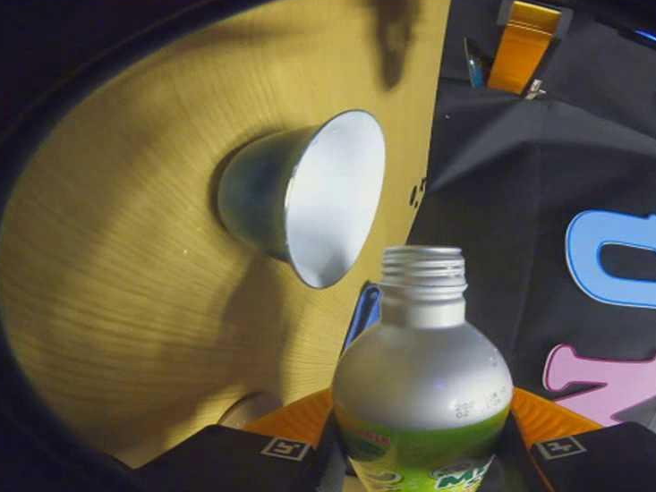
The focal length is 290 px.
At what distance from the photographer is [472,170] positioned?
1.764 feet

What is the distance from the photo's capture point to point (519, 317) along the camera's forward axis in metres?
0.42

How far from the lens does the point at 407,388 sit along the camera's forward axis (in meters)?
0.07

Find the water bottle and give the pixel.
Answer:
[421,377]

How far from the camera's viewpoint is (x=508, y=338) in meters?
0.41

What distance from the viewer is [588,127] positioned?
1.194 ft

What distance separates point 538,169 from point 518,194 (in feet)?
0.26

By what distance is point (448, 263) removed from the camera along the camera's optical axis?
7.7 centimetres

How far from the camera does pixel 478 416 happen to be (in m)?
0.06

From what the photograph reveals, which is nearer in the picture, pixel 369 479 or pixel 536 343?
pixel 369 479

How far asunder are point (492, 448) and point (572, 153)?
625 millimetres

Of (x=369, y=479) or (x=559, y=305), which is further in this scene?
(x=559, y=305)

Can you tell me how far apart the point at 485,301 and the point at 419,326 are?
486 millimetres

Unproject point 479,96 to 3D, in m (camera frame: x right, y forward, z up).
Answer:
(0.292, 0.489, 0.395)

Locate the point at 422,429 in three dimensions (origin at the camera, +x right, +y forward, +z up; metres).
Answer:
(0.022, 0.059, -0.057)

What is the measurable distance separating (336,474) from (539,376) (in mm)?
483

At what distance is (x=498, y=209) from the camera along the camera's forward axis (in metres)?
0.50

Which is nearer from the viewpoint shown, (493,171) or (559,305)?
(559,305)
